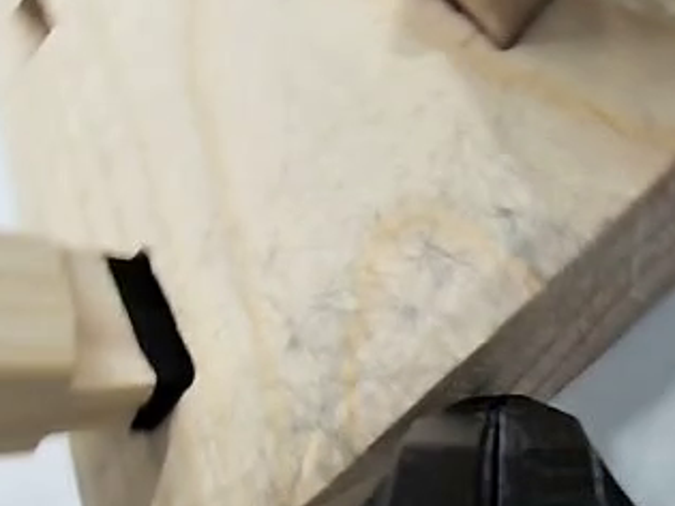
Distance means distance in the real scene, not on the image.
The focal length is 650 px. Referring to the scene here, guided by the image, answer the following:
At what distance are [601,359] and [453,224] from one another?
0.029 meters

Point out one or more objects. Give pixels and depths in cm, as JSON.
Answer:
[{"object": "seat board", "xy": [348, 196], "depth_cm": 10.3}]

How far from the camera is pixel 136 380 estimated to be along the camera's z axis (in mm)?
110

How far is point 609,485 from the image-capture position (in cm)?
6.5

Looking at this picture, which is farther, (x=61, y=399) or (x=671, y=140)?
(x=61, y=399)

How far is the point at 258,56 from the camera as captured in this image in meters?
0.131

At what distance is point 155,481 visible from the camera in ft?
0.366

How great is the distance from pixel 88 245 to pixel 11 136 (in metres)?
0.064

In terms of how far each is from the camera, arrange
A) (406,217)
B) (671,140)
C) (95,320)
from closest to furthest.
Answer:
(671,140)
(406,217)
(95,320)

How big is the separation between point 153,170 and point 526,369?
0.089 m

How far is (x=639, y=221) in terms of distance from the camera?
0.074 meters

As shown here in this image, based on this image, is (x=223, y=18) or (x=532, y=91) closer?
(x=532, y=91)

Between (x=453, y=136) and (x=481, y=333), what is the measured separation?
2.9 cm

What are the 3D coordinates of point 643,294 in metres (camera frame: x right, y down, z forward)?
(0.042, 0.005, 0.084)

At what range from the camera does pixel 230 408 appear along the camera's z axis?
10.4cm

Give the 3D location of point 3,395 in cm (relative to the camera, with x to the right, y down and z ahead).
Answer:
(-4.5, 2.1, 10.1)

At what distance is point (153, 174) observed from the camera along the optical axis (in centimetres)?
14.3

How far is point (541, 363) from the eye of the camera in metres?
0.085
